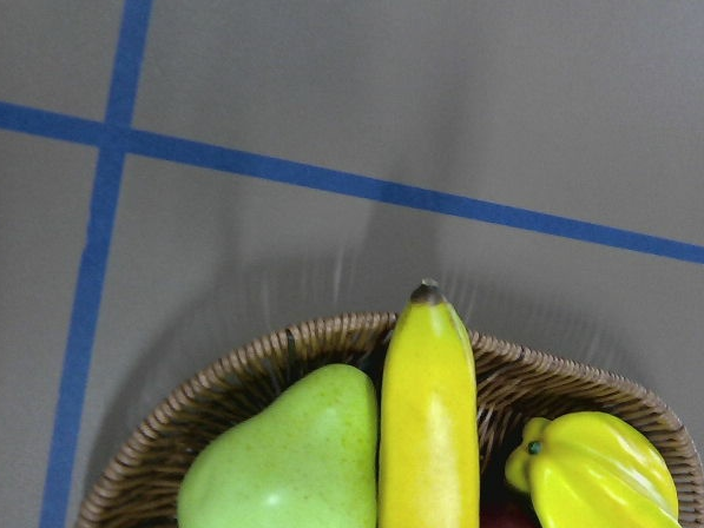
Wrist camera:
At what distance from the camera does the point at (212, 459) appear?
7.8 inches

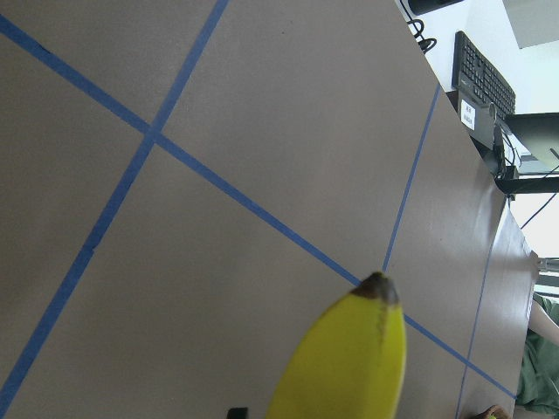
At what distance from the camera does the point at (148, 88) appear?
13.0 inches

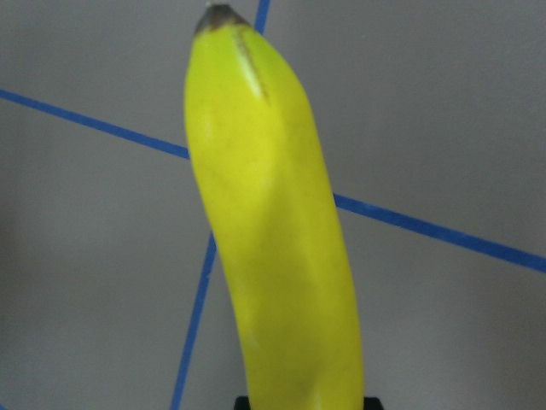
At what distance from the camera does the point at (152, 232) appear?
15.5 inches

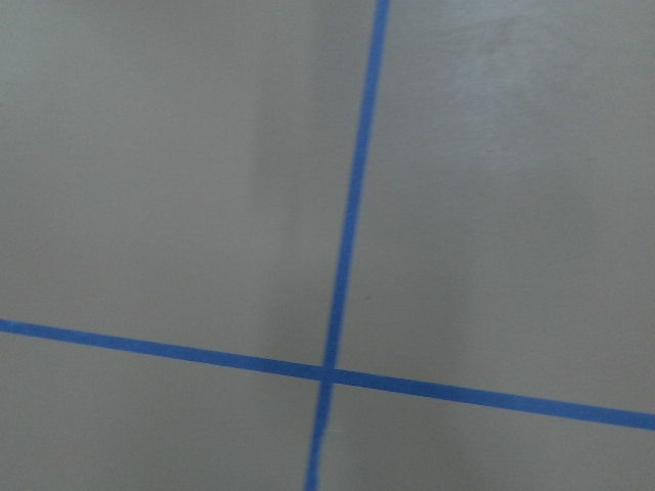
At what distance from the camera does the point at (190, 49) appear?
14.9 inches

